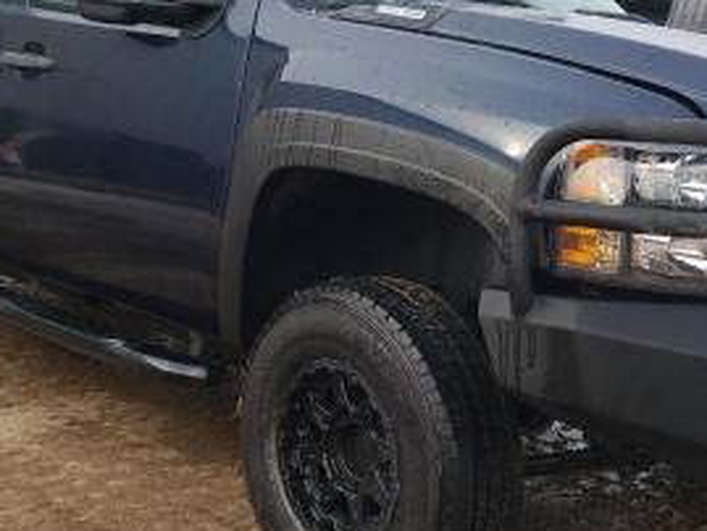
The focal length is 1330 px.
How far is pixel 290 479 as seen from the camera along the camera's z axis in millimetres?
3257

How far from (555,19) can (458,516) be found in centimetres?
129

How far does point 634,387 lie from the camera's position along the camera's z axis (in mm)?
2592

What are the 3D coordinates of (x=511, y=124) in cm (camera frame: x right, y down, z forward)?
(33, -30, 277)

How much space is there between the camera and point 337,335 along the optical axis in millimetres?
3012

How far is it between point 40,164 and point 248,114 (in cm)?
100

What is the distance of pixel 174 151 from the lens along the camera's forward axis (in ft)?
11.8

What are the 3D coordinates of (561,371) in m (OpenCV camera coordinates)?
(0.42, 0.21, 2.66)

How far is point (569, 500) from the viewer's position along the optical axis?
4005 mm

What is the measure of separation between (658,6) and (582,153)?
8.81 ft

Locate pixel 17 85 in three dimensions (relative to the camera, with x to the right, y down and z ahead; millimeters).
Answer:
(-1054, -566, 4197)

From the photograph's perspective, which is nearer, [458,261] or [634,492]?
[458,261]

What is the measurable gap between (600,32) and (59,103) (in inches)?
69.2

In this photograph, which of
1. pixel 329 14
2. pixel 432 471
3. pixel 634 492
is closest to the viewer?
pixel 432 471

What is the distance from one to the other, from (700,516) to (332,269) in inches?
52.4

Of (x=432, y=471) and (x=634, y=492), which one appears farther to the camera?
(x=634, y=492)

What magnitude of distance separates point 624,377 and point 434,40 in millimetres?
933

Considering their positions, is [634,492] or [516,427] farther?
[634,492]

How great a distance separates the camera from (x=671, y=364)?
8.36 feet

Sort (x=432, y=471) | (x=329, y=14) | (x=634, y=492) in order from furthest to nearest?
(x=634, y=492)
(x=329, y=14)
(x=432, y=471)

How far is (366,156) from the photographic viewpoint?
9.98ft

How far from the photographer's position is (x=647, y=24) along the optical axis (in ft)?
12.1

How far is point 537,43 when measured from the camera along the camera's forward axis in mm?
2949
